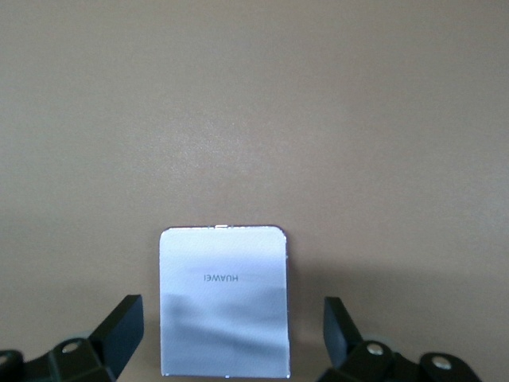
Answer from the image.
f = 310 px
> How far must the arm move sideways so the gripper is aligned with the squarish pale lilac phone located at [223, 301] in centimeters?
Roughly 0.8 cm left for the squarish pale lilac phone located at [223, 301].
> how much further forward from the fingertips to the squarish pale lilac phone located at [223, 301]
Measure in centimeters.
That'd be 1.2 cm.
